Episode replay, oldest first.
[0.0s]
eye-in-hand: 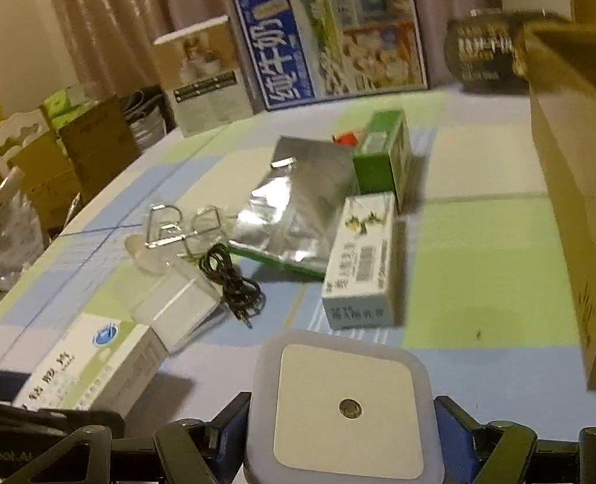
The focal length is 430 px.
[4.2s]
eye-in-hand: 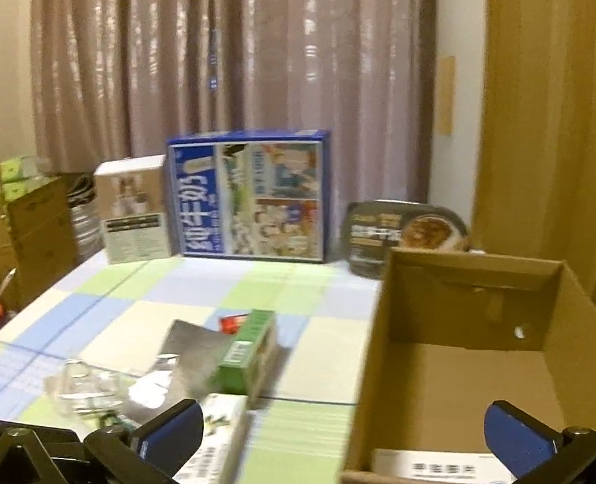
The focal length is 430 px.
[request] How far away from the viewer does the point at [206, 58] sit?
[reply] Around 1.547m.
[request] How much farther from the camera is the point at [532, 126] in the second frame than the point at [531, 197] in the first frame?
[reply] 0.375m.
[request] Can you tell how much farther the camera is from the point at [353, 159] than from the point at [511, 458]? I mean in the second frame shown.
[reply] Around 1.524m.
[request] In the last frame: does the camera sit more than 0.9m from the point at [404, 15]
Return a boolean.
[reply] True
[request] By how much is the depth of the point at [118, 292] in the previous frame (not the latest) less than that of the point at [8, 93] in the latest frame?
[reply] 1.359m.
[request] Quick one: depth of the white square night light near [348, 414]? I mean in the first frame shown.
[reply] Around 0.119m.
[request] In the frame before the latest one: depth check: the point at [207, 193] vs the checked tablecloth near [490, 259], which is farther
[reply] The point at [207, 193].
